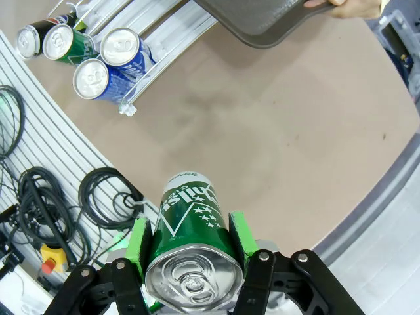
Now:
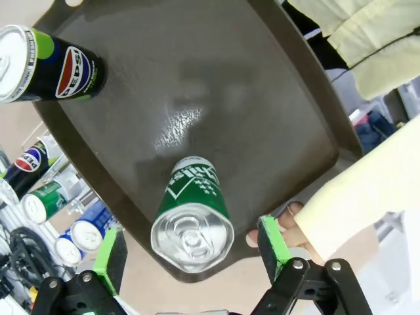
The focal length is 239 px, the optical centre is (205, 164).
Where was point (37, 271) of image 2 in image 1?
[50, 219]
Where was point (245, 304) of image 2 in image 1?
[307, 186]
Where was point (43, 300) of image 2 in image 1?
on the gripper
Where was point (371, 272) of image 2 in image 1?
[409, 208]
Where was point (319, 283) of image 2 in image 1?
on the gripper
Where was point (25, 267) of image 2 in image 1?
[35, 219]
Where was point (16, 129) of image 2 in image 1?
hidden
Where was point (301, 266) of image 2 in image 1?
on the gripper
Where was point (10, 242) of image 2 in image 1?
[18, 188]
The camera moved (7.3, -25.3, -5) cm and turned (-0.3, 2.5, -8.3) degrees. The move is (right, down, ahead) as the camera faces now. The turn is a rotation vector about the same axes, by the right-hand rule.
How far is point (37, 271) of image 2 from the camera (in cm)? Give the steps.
Match in image 1: (50, 219)
Lens distortion: too large to triangulate
Depth ≈ 54.8 cm
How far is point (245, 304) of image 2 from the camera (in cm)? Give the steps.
Match in image 1: (307, 186)
Lens distortion: too large to triangulate
Depth ≈ 47.7 cm
